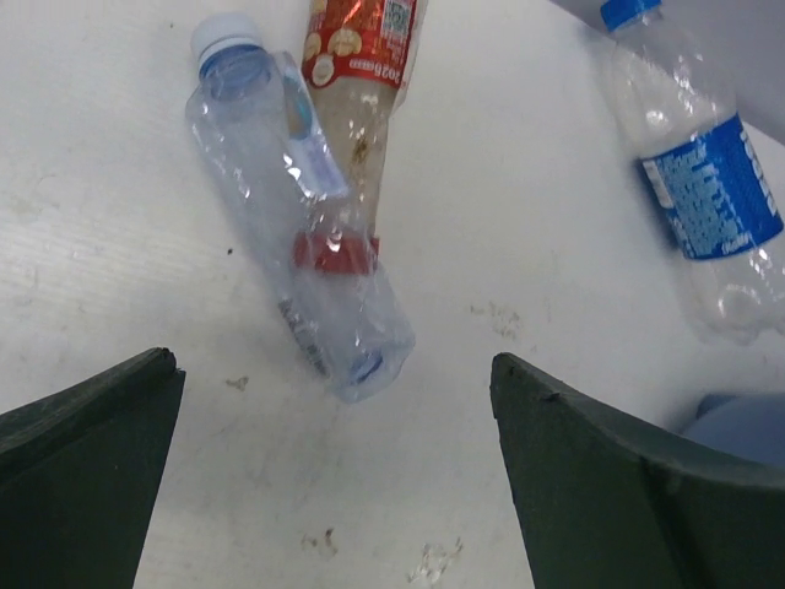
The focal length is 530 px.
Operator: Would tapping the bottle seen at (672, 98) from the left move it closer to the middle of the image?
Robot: No.
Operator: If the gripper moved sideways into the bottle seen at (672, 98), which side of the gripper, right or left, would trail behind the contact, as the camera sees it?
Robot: Left.
